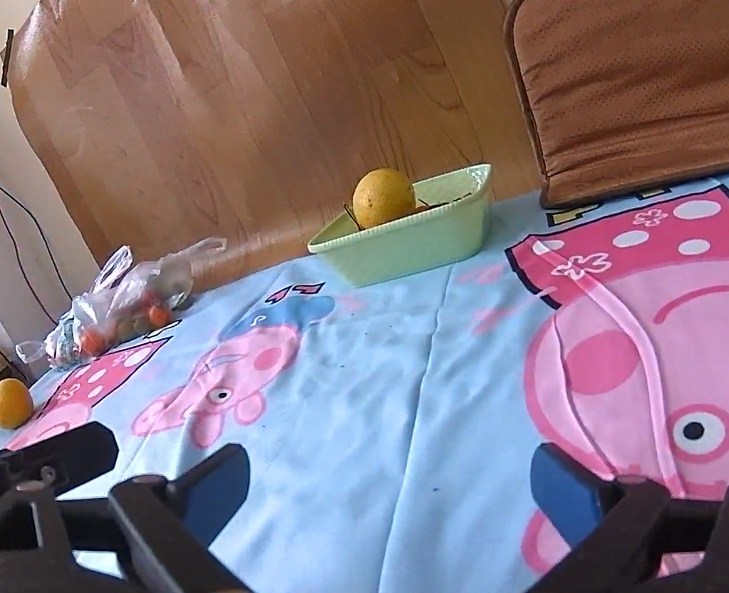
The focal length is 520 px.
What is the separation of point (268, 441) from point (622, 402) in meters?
0.211

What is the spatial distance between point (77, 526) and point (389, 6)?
1.997 ft

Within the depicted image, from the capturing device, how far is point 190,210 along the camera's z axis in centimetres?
77.8

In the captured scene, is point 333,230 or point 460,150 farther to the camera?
point 460,150

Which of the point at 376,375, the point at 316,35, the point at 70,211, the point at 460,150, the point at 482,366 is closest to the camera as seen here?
the point at 482,366

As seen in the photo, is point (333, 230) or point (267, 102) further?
point (267, 102)

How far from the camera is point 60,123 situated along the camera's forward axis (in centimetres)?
74.5

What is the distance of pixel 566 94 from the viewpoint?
0.549 m

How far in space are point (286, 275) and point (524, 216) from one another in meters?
0.292

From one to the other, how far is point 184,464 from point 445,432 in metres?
0.181

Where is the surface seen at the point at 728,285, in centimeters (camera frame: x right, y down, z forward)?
(21.2, -0.9, 25.9)

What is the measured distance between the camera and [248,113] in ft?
2.196

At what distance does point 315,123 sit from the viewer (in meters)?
0.656

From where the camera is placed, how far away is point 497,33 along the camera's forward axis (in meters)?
0.550

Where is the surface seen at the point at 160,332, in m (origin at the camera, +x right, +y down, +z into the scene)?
(-0.266, 0.044, 0.658)

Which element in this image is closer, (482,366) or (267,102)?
(482,366)

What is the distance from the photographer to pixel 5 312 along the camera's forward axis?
2.709ft

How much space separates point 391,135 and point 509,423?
0.478m

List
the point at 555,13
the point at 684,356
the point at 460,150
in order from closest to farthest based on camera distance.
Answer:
the point at 684,356 → the point at 555,13 → the point at 460,150

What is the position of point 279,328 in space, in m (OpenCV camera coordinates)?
(-0.078, 0.029, 0.486)

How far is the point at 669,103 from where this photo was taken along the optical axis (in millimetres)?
513

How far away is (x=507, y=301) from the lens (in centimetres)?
35.5

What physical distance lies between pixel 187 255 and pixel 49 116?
36.8cm
